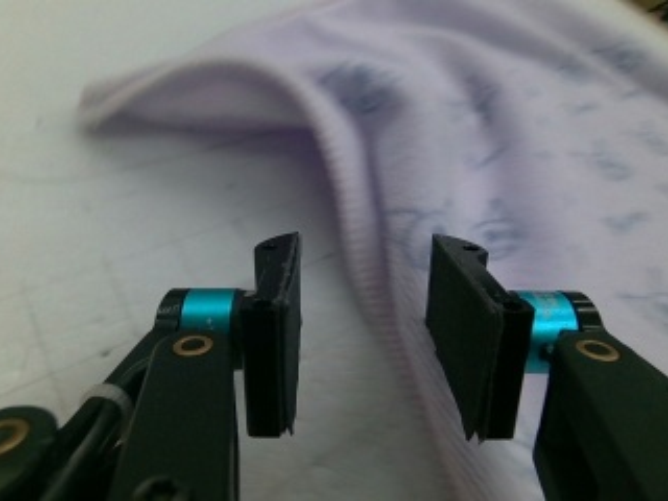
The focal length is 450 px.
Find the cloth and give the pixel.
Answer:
(525, 126)

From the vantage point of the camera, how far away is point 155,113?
0.15 m

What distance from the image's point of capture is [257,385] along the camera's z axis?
7.4cm

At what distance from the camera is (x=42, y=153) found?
0.448ft

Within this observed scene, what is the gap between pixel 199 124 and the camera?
0.16 meters

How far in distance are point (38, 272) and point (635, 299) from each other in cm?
19.3

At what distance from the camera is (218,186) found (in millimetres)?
148

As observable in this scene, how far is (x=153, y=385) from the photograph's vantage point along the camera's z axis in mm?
60

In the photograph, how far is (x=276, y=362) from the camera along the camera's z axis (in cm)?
7.4

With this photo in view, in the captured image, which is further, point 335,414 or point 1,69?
point 1,69

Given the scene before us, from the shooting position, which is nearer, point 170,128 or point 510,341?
point 510,341

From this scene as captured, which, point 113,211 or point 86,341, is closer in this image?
point 86,341

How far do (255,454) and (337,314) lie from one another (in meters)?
0.04

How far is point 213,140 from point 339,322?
0.08 metres

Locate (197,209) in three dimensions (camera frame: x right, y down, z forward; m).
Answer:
(-0.043, -0.013, 0.140)

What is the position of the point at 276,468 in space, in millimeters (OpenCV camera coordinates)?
(-13, 50, 102)

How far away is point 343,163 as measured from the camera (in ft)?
0.44

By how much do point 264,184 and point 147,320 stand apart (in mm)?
61
